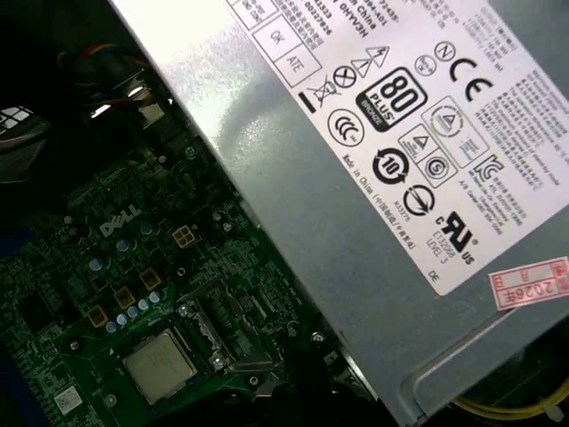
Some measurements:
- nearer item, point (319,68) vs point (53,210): Point (319,68)
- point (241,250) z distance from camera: 21 centimeters
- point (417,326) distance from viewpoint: 6 centimeters
